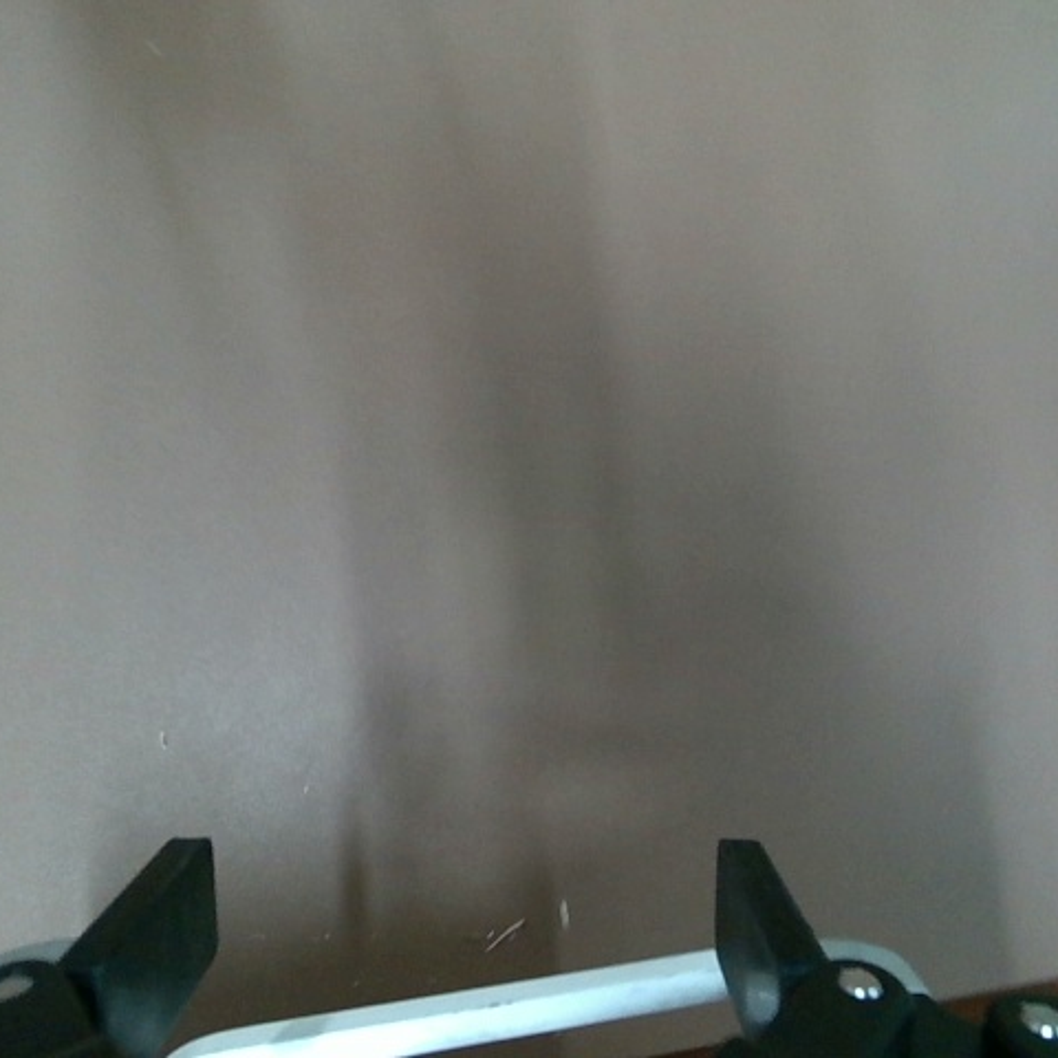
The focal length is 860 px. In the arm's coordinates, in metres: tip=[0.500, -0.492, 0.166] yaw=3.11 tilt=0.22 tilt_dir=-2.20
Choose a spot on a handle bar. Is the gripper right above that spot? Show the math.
Handle bar: at (538, 1001)
Spot straight below the gripper: (440, 739)
Offset right in the image ≈ 0.018 m
Offset up in the image ≈ -0.044 m
Image right, in the arm's axes = (cos(yaw), sin(yaw)) = (cos(3.11), sin(3.11)) = (-1.000, 0.032)
Image up, in the arm's axes = (-sin(yaw), cos(yaw)) = (-0.032, -1.000)
Move = offset right * image right + offset up * image up = 0.018 * (-1.000, 0.032) + (-0.044) * (-0.032, -1.000) = (-0.017, 0.045) m
New position = tip + move = (0.500, -0.492) + (-0.017, 0.045) = (0.483, -0.447) m
Distance to move = sqrt((-0.017)^2 + 0.045^2) = 0.048 m
Lined up (within 0.02 m)? 0.048 >= 0.02, so no
